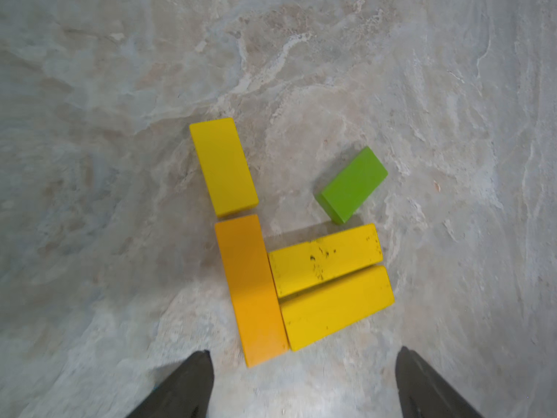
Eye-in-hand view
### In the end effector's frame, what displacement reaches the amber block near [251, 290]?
3.5 cm to the left, 2.1 cm down and 5.9 cm forward.

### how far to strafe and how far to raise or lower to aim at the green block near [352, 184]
3.8 cm to the right and 2.0 cm up.

